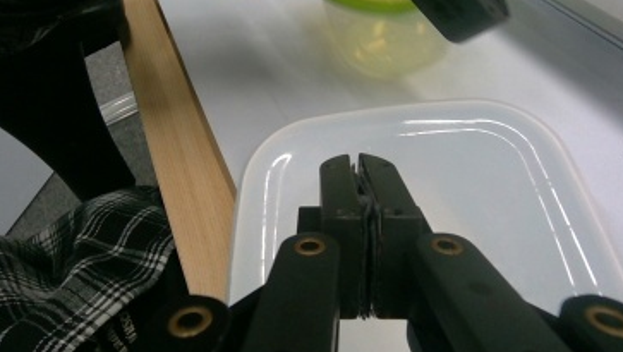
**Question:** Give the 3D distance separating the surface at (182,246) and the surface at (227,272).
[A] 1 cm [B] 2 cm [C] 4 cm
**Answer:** [C] 4 cm

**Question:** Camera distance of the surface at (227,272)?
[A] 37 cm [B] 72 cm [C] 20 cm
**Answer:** [C] 20 cm

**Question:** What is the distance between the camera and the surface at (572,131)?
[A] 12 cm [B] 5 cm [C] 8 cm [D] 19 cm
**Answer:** [D] 19 cm

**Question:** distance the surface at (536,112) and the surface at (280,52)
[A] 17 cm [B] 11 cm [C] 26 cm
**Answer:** [A] 17 cm

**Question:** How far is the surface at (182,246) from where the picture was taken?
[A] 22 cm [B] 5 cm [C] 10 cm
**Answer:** [A] 22 cm

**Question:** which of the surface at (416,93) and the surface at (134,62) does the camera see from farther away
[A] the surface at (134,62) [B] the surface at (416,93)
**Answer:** [A] the surface at (134,62)

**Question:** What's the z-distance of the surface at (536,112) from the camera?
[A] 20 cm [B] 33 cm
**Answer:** [A] 20 cm

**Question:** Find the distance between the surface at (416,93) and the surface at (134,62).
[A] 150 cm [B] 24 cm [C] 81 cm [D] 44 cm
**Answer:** [B] 24 cm

